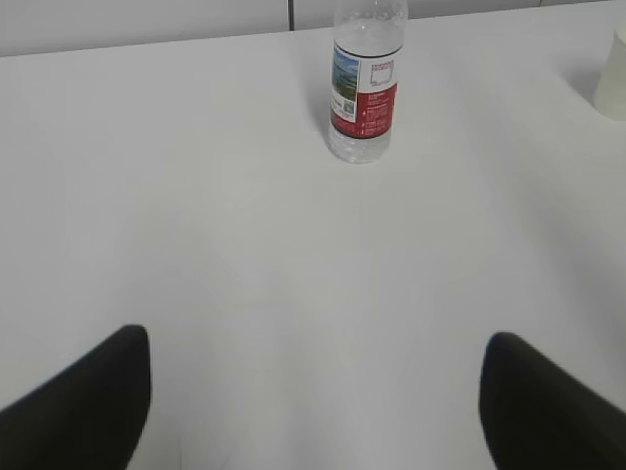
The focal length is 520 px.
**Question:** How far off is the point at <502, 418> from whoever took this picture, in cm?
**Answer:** ~10.2 cm

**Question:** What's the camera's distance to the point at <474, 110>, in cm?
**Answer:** ~57.8 cm

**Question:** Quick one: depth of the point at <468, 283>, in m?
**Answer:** ~0.422 m

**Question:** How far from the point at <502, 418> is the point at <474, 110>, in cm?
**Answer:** ~52.6 cm

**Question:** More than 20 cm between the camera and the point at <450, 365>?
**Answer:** yes

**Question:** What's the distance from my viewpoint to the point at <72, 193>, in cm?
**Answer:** ~49.4 cm

